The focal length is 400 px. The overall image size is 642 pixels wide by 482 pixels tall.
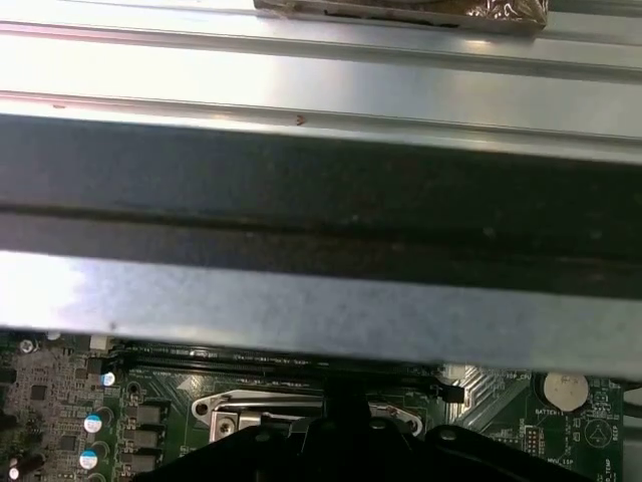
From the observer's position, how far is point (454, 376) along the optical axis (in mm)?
172

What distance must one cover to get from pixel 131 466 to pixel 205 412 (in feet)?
0.122

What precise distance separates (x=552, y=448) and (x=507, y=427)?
2.2 centimetres

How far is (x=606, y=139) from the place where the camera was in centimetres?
21.4

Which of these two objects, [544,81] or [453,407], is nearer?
[453,407]

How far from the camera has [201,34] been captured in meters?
0.219

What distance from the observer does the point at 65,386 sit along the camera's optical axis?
0.178 meters

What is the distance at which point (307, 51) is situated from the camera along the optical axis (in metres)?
0.219

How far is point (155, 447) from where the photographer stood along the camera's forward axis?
0.173 m

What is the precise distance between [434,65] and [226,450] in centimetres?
21.1

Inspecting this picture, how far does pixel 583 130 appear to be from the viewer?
8.38 inches

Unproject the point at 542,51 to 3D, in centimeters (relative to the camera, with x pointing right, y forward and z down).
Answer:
(12.4, 21.8, -10.7)

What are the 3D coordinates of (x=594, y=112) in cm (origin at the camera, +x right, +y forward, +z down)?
(15.0, 21.4, -7.2)

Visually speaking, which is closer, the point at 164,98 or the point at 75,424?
the point at 75,424

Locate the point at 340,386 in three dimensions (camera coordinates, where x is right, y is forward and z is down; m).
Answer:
(0.008, 0.153, 0.054)

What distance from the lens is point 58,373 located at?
17.8 centimetres

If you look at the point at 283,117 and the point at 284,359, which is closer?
the point at 284,359

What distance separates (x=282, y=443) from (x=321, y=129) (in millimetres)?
163

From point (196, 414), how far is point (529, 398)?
150mm

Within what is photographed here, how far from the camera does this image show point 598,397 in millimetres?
178

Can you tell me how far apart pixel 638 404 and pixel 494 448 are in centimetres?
13.2
